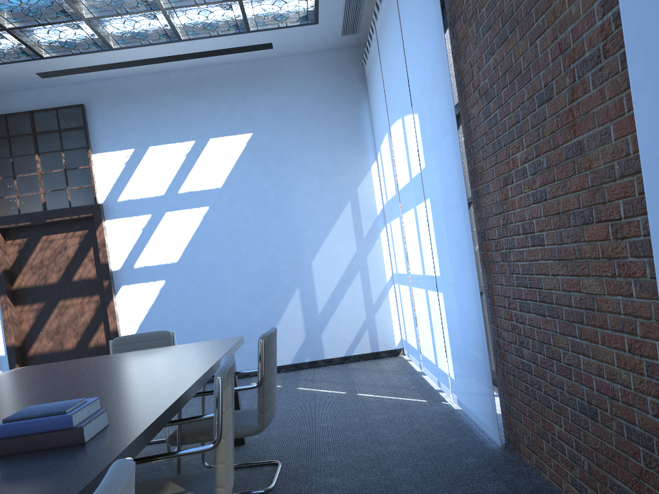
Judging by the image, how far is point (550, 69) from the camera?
89.8 inches

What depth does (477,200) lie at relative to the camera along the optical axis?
3502mm

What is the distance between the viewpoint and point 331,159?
7284 mm

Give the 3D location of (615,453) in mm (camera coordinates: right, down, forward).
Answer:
(1096, 706, 2186)

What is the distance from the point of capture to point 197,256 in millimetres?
7249

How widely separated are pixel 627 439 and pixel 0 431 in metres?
2.14

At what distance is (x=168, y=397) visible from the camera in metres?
2.39

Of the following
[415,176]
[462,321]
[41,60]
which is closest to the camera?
[462,321]

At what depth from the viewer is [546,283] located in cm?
262

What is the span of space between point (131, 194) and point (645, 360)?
21.4ft

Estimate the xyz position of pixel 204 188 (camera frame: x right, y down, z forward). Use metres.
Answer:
(-1.58, -1.03, 7.25)

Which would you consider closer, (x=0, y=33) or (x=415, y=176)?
(x=415, y=176)

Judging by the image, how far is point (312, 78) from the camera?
23.9ft

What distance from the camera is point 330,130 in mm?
7285

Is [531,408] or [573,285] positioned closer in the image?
[573,285]

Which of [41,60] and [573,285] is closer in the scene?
[573,285]

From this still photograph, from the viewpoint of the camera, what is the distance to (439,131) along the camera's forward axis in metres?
3.89

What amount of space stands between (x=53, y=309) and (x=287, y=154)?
141 inches

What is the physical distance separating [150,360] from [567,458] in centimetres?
256

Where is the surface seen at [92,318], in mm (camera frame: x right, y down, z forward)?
(-3016, 617, 7273)

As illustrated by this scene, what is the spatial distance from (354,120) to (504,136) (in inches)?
181

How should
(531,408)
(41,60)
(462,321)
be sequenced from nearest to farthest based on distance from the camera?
(531,408)
(462,321)
(41,60)

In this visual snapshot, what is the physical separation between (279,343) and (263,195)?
6.20 feet
